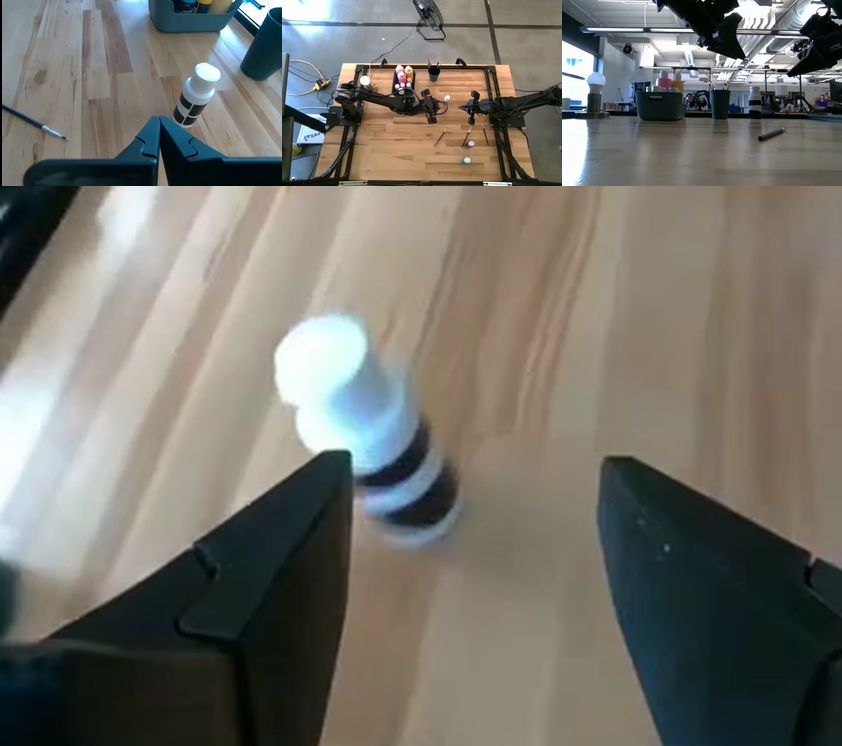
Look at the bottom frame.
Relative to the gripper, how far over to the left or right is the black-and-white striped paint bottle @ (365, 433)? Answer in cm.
Left by 2.2 cm.
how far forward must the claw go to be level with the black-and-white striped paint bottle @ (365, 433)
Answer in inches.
3.9 in.
